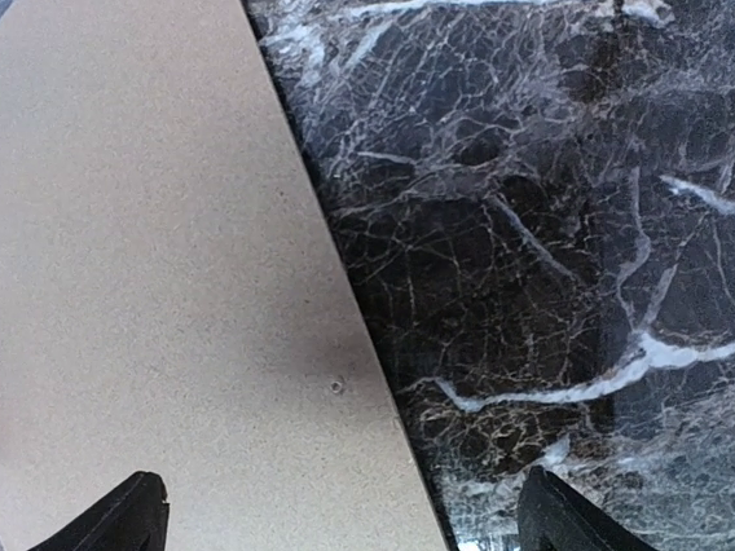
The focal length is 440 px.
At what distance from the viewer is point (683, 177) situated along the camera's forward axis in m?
0.10

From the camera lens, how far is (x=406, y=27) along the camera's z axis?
12.2cm

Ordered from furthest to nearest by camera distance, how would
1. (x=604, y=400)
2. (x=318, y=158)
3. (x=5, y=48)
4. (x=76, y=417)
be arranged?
1. (x=5, y=48)
2. (x=76, y=417)
3. (x=318, y=158)
4. (x=604, y=400)

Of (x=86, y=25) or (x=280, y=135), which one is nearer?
(x=280, y=135)

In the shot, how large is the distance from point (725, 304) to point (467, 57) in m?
0.10

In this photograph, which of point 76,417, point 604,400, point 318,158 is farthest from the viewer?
point 76,417

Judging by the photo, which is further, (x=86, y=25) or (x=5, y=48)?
(x=5, y=48)

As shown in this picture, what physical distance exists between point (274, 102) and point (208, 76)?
1.24 inches

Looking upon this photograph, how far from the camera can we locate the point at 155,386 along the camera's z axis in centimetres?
14.3

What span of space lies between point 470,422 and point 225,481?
0.276 ft

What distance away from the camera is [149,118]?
0.484 ft

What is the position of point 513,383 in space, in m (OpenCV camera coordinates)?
(0.039, 0.029, 0.113)

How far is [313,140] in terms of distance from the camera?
0.13 m

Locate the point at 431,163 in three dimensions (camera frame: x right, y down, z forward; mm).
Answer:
(18, -31, 120)

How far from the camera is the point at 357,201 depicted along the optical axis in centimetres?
12.6

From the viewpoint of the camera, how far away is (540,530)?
0.08 metres

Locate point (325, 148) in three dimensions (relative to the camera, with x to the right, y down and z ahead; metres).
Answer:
(-0.012, -0.038, 0.129)

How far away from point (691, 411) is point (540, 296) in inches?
2.24

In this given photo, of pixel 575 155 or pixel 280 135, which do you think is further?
pixel 280 135

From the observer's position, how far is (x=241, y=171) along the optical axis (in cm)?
13.4

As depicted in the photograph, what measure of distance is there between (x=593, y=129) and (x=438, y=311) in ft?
0.22

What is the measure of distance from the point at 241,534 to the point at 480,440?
8.9cm

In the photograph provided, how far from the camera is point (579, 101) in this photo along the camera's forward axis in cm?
10.7
